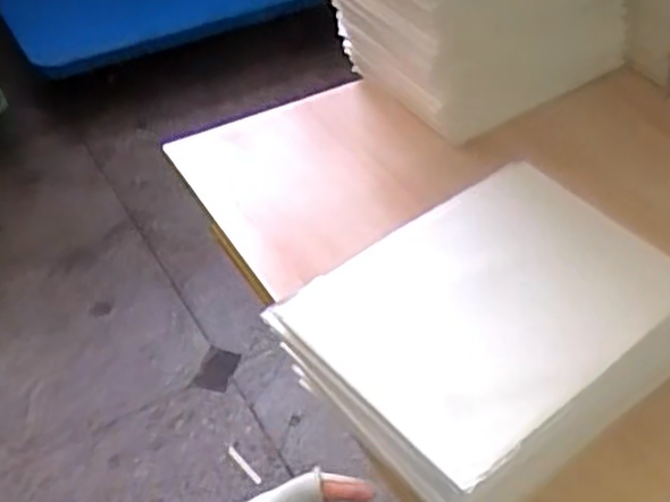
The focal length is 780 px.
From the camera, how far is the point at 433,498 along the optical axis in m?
0.487

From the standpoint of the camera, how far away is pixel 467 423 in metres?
0.468

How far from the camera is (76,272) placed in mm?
1714

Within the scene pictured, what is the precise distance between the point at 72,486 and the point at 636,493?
1.184 metres

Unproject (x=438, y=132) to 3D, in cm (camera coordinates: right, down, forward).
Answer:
(11.1, -12.0, 81.2)

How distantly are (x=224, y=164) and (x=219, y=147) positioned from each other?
0.080 ft

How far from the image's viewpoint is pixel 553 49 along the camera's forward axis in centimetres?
81.4

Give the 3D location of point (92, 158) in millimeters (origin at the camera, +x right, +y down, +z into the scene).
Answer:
(-521, -196, 1937)

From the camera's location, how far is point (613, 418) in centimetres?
55.3

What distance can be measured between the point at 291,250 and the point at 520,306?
0.848 feet

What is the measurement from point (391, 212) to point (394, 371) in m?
0.258

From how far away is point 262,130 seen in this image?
84.9cm

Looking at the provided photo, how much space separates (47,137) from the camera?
2.020 m

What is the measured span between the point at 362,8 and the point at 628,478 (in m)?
0.515

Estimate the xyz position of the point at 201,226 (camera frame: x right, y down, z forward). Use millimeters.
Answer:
(-262, -43, 1735)

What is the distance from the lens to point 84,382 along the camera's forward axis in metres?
1.626

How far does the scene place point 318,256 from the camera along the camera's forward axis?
2.344ft

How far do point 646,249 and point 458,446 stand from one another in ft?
0.715
